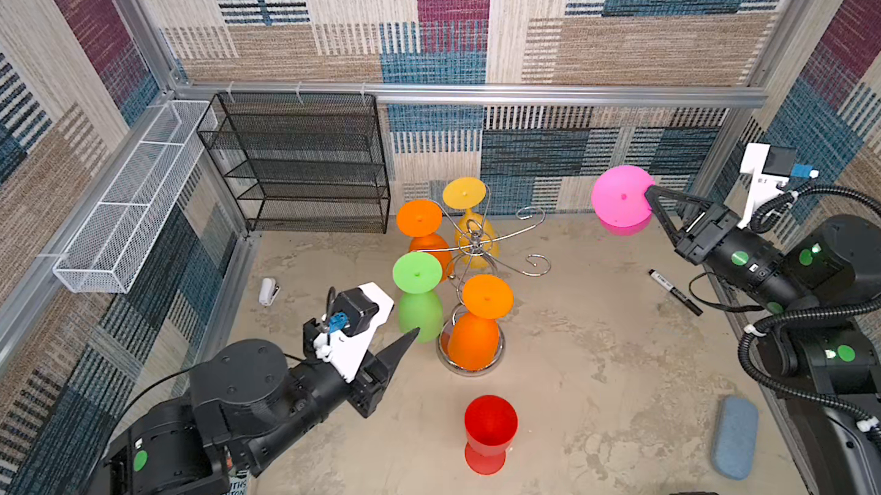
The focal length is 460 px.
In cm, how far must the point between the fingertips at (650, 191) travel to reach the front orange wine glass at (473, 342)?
33.9
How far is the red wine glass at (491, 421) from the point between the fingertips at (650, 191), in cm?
43.5
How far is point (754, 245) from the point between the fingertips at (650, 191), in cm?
12.7
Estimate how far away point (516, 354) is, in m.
0.980
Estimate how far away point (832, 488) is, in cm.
41.7
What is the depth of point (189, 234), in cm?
102.9
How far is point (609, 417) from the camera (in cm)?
90.8
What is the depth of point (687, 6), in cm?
86.6
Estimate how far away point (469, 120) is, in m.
1.056
